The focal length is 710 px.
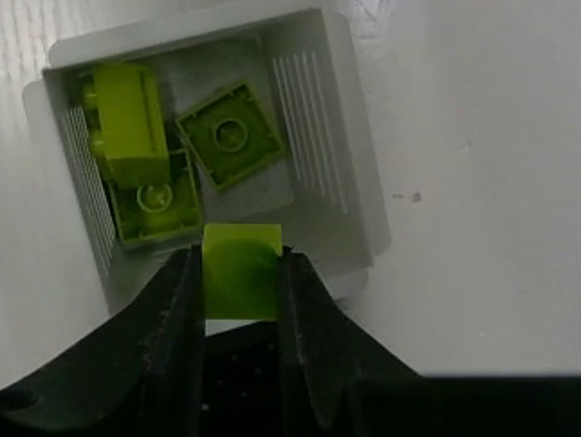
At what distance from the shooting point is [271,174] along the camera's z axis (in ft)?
0.953

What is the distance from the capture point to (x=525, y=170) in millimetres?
315

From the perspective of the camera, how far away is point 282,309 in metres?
0.121

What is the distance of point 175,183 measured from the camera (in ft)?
0.872

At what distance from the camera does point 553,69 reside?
30.8cm

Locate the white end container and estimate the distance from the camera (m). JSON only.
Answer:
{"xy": [325, 136], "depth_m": 0.217}

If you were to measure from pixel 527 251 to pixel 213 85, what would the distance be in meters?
0.159

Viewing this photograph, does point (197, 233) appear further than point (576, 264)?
No

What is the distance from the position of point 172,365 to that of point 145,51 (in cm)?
11.6

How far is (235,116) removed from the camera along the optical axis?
27.4 centimetres

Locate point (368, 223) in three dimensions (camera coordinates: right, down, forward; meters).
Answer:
(0.022, 0.001, 0.201)

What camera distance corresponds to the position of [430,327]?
320 millimetres

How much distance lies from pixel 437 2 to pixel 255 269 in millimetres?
193

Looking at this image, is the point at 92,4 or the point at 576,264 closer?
the point at 92,4

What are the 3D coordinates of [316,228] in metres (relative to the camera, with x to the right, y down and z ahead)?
(0.009, 0.003, 0.242)

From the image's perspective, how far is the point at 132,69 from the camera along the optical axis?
0.223m

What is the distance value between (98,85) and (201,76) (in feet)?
0.228

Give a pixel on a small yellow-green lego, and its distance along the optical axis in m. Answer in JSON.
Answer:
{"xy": [242, 260], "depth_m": 0.142}
